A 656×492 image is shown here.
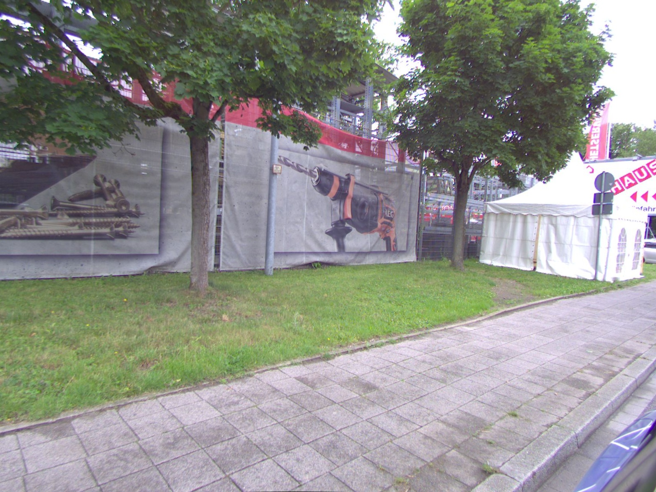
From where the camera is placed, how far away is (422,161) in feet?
47.4

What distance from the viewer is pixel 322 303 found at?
6.75 metres

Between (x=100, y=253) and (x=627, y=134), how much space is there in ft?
301

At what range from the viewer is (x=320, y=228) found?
11.4 m

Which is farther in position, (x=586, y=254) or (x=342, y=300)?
(x=586, y=254)

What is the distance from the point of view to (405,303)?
751cm

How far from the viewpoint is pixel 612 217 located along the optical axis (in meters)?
13.2

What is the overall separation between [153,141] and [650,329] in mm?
9402

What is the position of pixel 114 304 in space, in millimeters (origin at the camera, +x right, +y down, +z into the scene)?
(-2872, 765, 5290)

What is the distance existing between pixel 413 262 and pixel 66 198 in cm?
1019

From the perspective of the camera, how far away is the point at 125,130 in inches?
194

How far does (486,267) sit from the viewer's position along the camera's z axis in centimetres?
1433

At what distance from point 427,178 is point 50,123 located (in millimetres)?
14485

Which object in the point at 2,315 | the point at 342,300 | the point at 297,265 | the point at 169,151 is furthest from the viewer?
the point at 297,265

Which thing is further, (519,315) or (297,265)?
(297,265)

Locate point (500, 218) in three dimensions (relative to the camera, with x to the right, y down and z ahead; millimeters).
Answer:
(6379, -1001, 15665)

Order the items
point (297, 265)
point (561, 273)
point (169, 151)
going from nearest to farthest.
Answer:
point (169, 151) < point (297, 265) < point (561, 273)

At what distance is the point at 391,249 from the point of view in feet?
45.0

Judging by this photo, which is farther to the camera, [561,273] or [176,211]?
[561,273]

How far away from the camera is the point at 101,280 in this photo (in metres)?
7.16

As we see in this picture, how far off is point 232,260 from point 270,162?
7.82 ft

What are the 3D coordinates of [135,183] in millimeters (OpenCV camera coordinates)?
(-3812, -1192, 7801)

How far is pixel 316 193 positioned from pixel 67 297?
6906 millimetres
